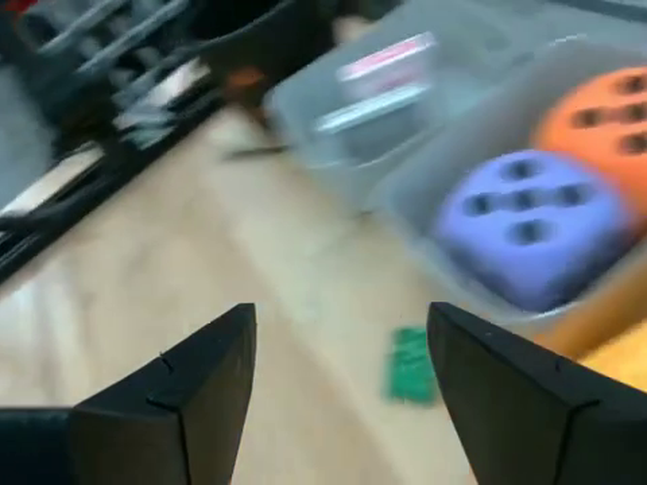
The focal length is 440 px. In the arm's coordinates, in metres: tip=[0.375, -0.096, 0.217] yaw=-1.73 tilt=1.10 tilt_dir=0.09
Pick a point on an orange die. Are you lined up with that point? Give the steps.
Orange die: at (639, 123)
Going straight down, the gripper lands at: (471, 480)
Gap right in the image ≈ 0.143 m
Gap up in the image ≈ 0.153 m
Image right, in the arm's axes = (cos(yaw), sin(yaw)) = (cos(-1.73), sin(-1.73)) = (-0.159, -0.987)
Image up, in the arm's axes = (-sin(yaw), cos(yaw)) = (0.987, -0.159)
Move = gap right × image right + gap up × image up = 0.143 × (-0.159, -0.987) + 0.153 × (0.987, -0.159) = (0.128, -0.165) m
New position = tip + move = (0.375, -0.096) + (0.128, -0.165) = (0.503, -0.261) m
Distance to move = √(0.128² + (-0.165)²) = 0.209 m
Lined up (within 0.02 m)? 0.209 ≥ 0.02, so no
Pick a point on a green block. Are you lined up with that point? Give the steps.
Green block: at (411, 371)
Going straight down, the gripper lands at: (471, 480)
Gap right in the image ≈ -0.019 m
Gap up in the image ≈ 0.063 m
Image right, in the arm's axes = (cos(yaw), sin(yaw)) = (cos(-1.73), sin(-1.73)) = (-0.159, -0.987)
Image up, in the arm's axes = (-sin(yaw), cos(yaw)) = (0.987, -0.159)
Move = gap right × image right + gap up × image up = -0.019 × (-0.159, -0.987) + 0.063 × (0.987, -0.159) = (0.065, 0.009) m
New position = tip + move = (0.375, -0.096) + (0.065, 0.009) = (0.440, -0.087) m
Distance to move = √(0.065² + 0.009²) = 0.066 m
Lined up (within 0.02 m)? 0.066 ≥ 0.02, so no
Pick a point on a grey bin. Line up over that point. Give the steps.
Grey bin: at (489, 132)
Going straight down, the gripper lands at: (471, 480)
Gap right in the image ≈ 0.075 m
Gap up in the image ≈ 0.210 m
Image right, in the arm's axes = (cos(yaw), sin(yaw)) = (cos(-1.73), sin(-1.73)) = (-0.159, -0.987)
Image up, in the arm's axes = (-sin(yaw), cos(yaw)) = (0.987, -0.159)
Move = gap right × image right + gap up × image up = 0.075 × (-0.159, -0.987) + 0.210 × (0.987, -0.159) = (0.195, -0.107) m
New position = tip + move = (0.375, -0.096) + (0.195, -0.107) = (0.570, -0.203) m
Distance to move = √(0.195² + (-0.107)²) = 0.222 m
Lined up before moving (within 0.02 m)? 0.222 ≥ 0.02, so no
